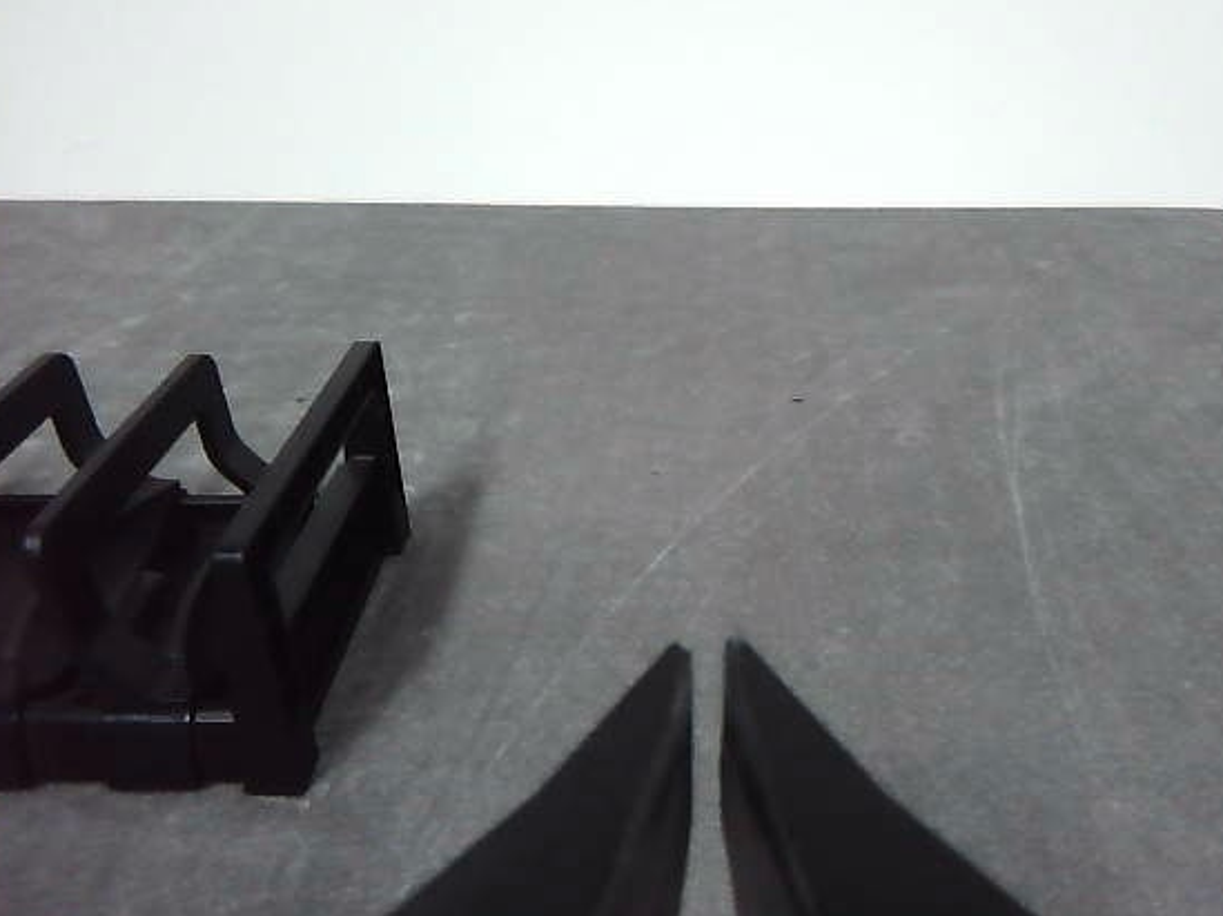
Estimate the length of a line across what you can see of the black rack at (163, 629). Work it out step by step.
Actual size ≈ 13.1 cm
Edges: (191, 357), (191, 785)
Size in the image = 785 - 357 = 428 px
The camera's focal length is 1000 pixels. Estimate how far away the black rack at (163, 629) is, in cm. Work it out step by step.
Distance = focal length * actual size / size in the image = 1000 * 13.1 / 428 = 30.6 cm
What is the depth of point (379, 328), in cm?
53.1
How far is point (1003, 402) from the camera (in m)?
0.472
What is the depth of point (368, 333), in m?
0.525
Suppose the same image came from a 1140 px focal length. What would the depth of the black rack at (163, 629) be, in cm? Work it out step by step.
Distance = focal length * actual size / size in the image = 1140 * 13.1 / 428 = 34.9 cm
